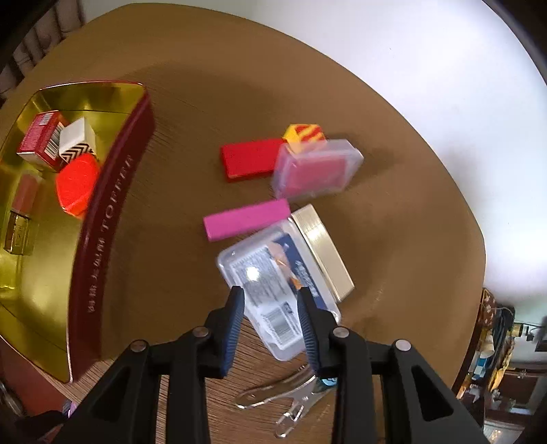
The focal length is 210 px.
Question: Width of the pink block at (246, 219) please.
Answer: 0.018 m

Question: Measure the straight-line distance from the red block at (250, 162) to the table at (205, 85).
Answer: 0.119 m

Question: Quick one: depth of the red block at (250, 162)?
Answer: 0.167 m

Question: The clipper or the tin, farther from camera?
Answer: The clipper

